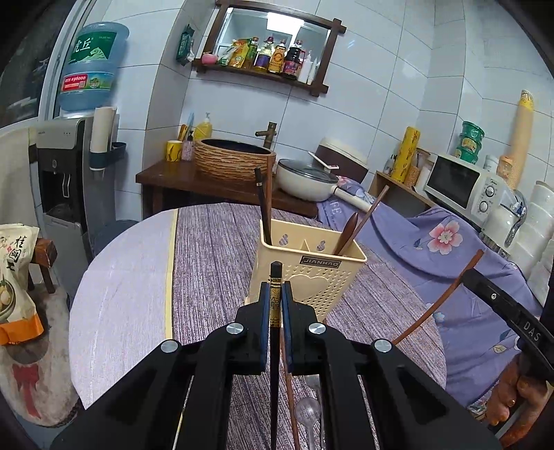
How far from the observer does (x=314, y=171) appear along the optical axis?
2.918 feet

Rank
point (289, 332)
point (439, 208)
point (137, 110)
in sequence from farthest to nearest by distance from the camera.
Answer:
point (439, 208) → point (137, 110) → point (289, 332)

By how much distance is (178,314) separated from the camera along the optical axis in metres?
0.29

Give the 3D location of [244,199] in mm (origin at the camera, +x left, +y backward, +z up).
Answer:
(126, -820, 129)

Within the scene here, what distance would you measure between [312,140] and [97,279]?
4.002 ft

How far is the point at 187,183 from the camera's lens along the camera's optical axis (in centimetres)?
77.7

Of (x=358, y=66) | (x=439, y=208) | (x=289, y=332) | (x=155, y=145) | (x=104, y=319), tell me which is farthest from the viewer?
(x=358, y=66)

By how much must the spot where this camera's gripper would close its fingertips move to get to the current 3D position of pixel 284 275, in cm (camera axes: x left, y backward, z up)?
(-0.9, -13.0, -1.8)

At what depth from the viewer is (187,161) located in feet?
3.34

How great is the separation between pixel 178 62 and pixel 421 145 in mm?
1480

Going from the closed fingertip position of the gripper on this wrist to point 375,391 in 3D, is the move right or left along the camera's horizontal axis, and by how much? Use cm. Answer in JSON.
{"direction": "right", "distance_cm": 3.3}

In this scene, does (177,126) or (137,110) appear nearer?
(137,110)

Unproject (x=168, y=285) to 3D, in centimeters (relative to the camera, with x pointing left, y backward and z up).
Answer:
(18.9, -32.7, -9.1)

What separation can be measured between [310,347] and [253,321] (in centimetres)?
2.7

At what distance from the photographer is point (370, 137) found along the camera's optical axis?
1.17m

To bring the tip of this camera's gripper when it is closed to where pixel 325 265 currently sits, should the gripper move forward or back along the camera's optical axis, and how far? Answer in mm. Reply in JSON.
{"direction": "forward", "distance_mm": 127}

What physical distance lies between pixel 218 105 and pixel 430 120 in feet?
4.37

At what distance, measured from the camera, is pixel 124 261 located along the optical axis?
0.33m

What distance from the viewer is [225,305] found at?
1.094 ft

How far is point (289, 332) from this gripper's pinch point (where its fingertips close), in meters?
0.05

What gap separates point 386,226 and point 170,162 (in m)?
1.08

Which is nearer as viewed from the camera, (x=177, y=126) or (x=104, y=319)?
(x=104, y=319)

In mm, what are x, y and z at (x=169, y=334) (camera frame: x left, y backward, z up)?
(153, -250, -145)

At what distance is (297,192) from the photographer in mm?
873

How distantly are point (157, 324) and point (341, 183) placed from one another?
91.9 cm

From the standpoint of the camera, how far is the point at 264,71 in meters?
0.88
